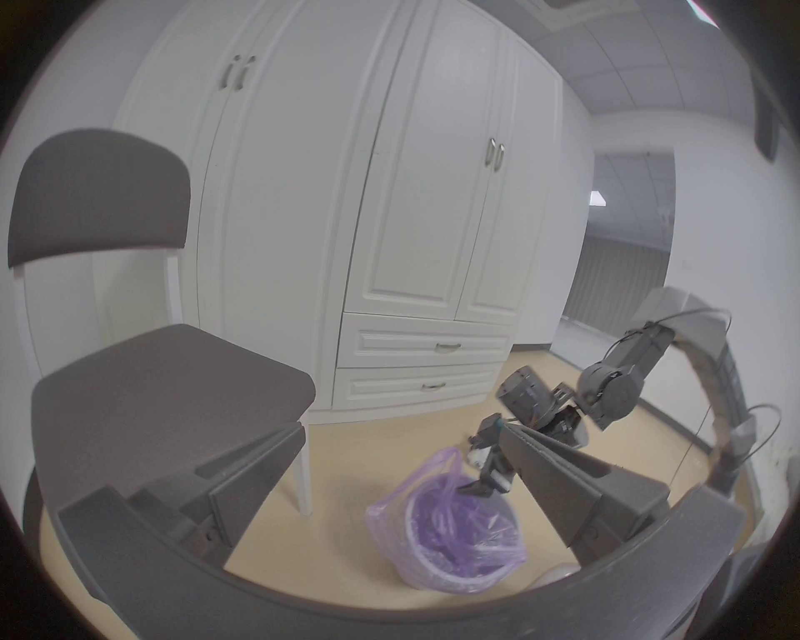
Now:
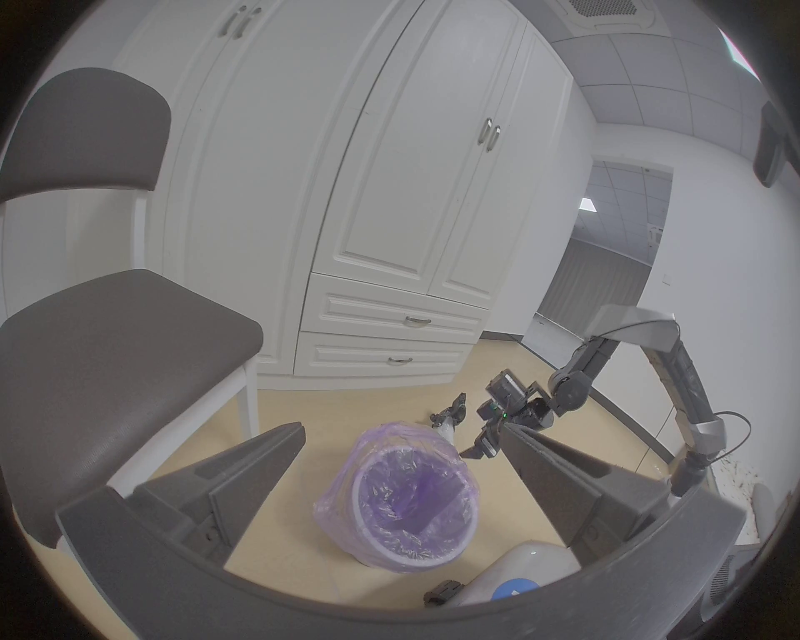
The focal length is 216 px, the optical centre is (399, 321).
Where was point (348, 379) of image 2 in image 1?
[385, 408]
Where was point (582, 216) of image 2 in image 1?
[593, 211]
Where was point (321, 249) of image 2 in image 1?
[350, 289]
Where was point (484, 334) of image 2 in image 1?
[513, 347]
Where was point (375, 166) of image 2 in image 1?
[392, 205]
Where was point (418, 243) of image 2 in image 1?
[442, 272]
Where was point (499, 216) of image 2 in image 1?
[515, 233]
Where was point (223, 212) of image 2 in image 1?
[254, 263]
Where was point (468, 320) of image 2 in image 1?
[496, 339]
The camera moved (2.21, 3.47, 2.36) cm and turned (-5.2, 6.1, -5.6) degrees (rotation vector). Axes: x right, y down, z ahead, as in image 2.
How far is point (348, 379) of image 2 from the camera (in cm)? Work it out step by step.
In image 1: (385, 408)
Lens distortion: small
With the camera's turn undone = (385, 408) rotated by (5.2, -6.1, 5.6) degrees = (355, 384)
Disparity in x = 355 - 348 = 7 px, too small to triangulate
Depth by eye ≈ 80.4 cm
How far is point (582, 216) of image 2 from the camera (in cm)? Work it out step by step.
In image 1: (593, 211)
Lens distortion: too large to triangulate
Depth by eye ≈ 374.0 cm
